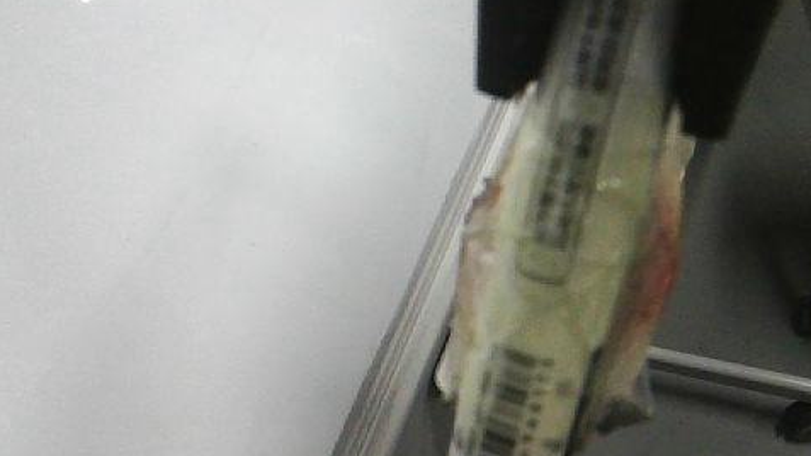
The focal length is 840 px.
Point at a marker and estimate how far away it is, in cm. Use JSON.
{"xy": [567, 266], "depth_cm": 9.2}
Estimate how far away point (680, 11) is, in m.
0.081
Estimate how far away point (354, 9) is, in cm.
29.2
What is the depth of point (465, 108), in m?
0.327
